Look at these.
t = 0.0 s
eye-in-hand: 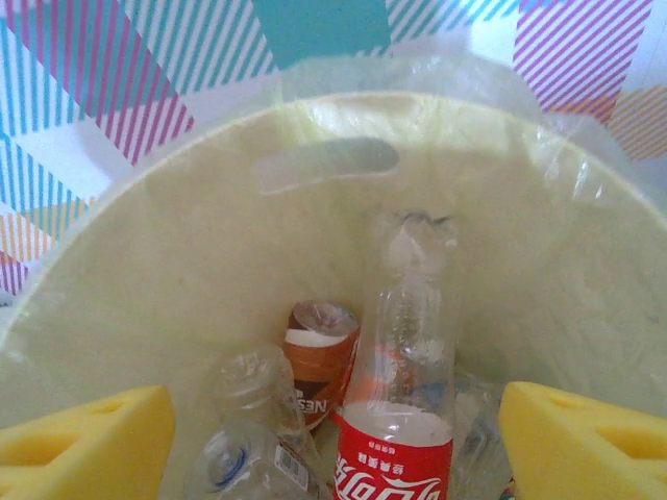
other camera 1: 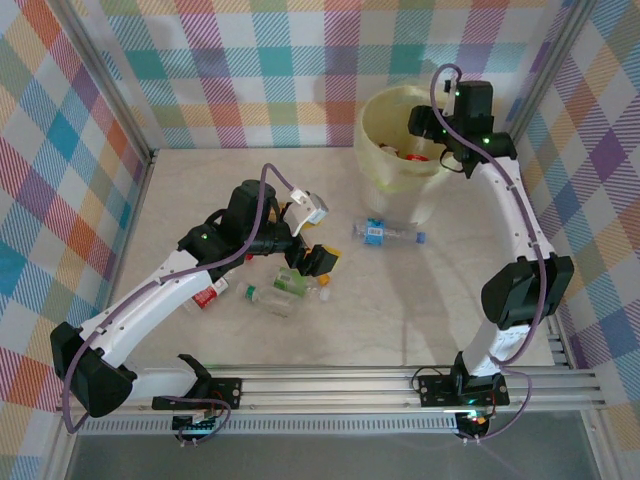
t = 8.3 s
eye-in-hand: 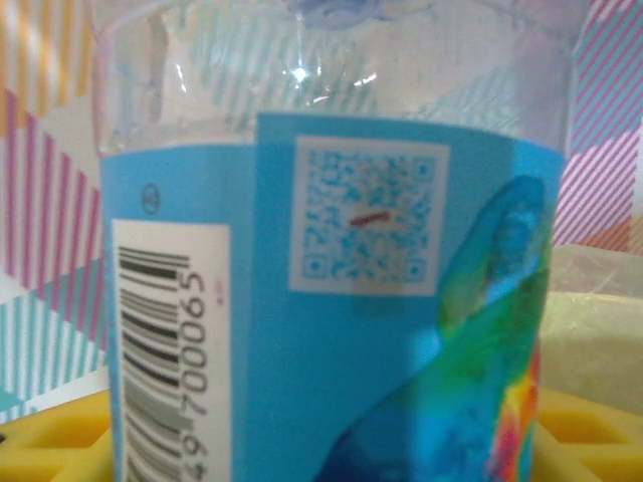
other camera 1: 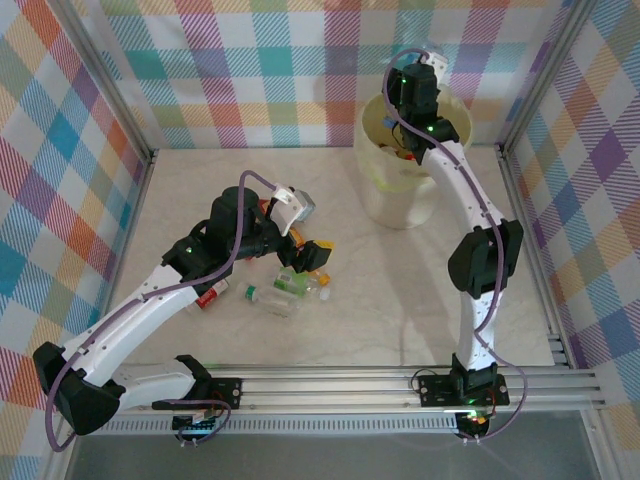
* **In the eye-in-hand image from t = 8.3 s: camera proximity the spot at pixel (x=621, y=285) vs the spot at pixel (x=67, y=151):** the spot at pixel (x=621, y=285)
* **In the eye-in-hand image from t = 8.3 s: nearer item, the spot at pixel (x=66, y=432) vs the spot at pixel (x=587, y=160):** the spot at pixel (x=66, y=432)
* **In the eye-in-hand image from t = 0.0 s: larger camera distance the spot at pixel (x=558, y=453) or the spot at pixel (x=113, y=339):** the spot at pixel (x=113, y=339)
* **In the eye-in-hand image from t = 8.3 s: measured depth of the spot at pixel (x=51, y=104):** 204 mm
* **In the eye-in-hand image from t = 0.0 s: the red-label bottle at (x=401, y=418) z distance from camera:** 204 mm
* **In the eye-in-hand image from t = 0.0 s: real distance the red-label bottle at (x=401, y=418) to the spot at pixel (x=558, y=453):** 142 mm
